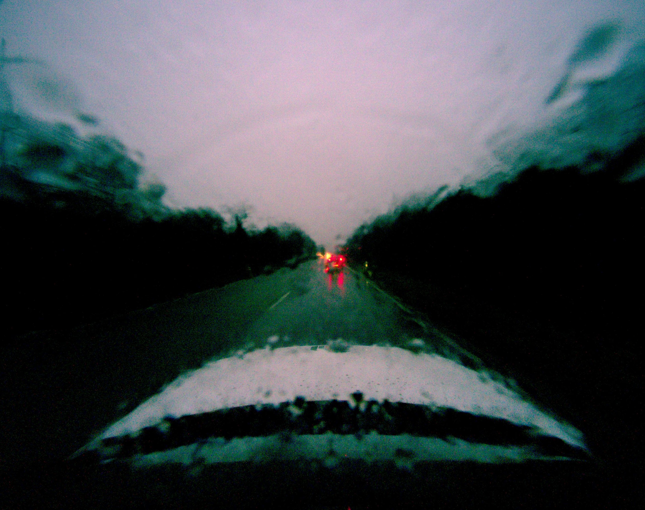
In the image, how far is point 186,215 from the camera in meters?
17.9

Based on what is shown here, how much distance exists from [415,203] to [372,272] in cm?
876

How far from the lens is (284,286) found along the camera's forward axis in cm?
1215

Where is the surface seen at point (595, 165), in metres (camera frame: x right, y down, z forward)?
(6.88, -2.23, 6.18)

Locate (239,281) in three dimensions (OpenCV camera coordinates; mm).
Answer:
(-5380, 1692, 14865)

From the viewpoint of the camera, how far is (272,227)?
42.8 m

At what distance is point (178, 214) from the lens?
17687 millimetres

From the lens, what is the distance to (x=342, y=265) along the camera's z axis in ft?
78.5

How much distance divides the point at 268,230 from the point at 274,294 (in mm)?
34228

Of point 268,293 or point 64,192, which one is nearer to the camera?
point 268,293

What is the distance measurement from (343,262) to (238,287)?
13.6m

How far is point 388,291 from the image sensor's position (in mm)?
9848

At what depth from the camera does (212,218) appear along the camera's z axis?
68.6 ft

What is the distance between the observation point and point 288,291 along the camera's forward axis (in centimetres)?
1019

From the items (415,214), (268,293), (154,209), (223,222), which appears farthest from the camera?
(223,222)

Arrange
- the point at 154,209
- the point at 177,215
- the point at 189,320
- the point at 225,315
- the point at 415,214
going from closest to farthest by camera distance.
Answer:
the point at 189,320 < the point at 225,315 < the point at 154,209 < the point at 177,215 < the point at 415,214

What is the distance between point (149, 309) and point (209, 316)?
8.50ft

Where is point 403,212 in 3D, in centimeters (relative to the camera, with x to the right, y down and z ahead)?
(744, -397, 2339)

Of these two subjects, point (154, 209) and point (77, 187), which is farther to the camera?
point (154, 209)

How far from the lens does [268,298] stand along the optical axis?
28.9ft

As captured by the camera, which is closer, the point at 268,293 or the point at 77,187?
the point at 268,293

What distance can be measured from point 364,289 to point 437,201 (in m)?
11.3

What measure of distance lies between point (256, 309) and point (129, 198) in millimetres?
13392
